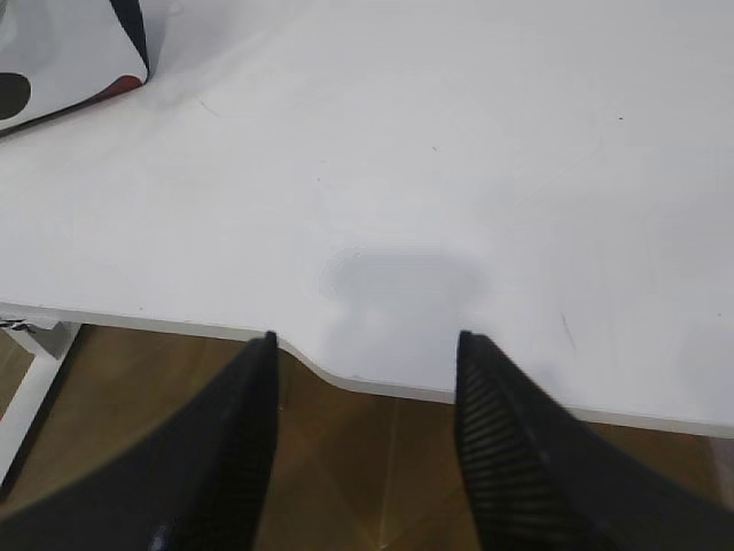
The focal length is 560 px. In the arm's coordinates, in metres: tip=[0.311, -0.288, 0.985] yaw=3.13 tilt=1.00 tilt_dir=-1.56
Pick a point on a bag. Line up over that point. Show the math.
Bag: at (70, 52)
Spot straight below the gripper: (369, 516)
Error right in the picture ≈ -0.231 m
Error up in the picture ≈ 0.336 m
Picture right, in the arm's axes = (cos(yaw), sin(yaw)) = (cos(3.13), sin(3.13)) = (-1.000, 0.012)
Picture up, in the arm's axes = (-sin(yaw), cos(yaw)) = (-0.012, -1.000)
Move = error right * picture right + error up * picture up = -0.231 * (-1.000, 0.012) + 0.336 * (-0.012, -1.000) = (0.227, -0.339) m
Target = tip + move = (0.311, -0.288) + (0.227, -0.339) = (0.538, -0.627) m
Length of the move = sqrt(0.227^2 + (-0.339)^2) = 0.408 m
Already lined up (within 0.02 m)? 0.408 >= 0.02, so no
